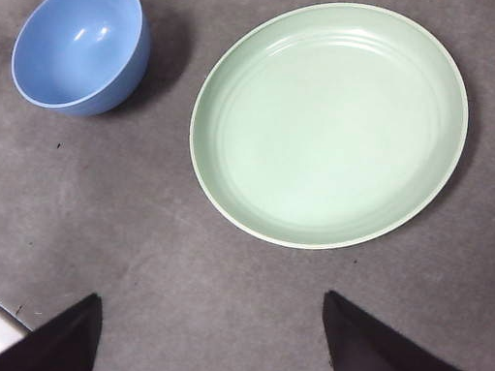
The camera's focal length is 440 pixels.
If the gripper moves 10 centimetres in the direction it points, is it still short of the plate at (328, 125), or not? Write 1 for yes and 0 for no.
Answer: 1
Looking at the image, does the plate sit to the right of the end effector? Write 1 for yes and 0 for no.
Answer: 1
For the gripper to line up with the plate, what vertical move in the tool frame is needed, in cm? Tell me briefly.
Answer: Roughly 0.3 centimetres up.
